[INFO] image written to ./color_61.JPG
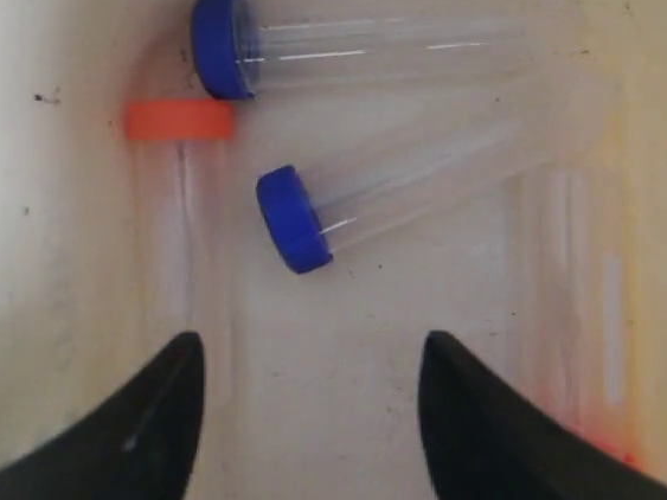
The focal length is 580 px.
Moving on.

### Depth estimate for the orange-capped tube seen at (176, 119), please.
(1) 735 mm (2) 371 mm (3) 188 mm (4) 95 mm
(3)

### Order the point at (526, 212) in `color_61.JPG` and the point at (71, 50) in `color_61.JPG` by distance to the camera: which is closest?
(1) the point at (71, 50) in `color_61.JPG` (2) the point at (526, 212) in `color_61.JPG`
(1)

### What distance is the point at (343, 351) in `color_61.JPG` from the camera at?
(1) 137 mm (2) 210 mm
(2)

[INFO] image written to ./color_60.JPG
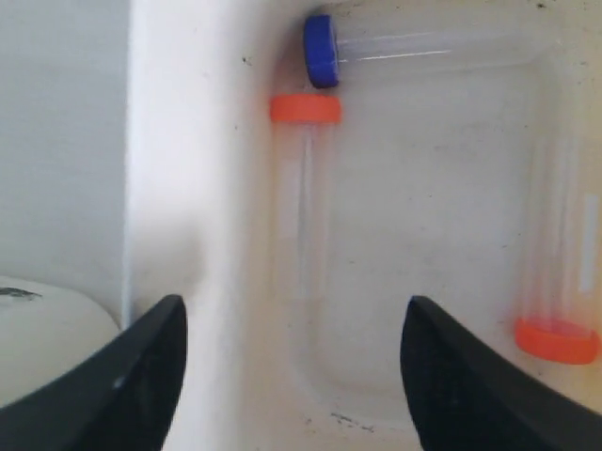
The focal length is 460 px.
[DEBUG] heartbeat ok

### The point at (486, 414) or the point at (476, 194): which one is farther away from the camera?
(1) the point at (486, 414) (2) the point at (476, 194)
(2)

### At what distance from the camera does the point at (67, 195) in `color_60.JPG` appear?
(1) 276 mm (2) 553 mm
(1)

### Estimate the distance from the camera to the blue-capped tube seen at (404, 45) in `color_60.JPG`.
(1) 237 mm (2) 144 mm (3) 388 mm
(1)

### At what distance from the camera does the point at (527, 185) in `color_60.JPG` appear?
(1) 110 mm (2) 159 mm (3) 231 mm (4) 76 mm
(3)

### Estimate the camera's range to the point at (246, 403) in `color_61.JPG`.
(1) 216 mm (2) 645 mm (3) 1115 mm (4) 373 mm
(1)

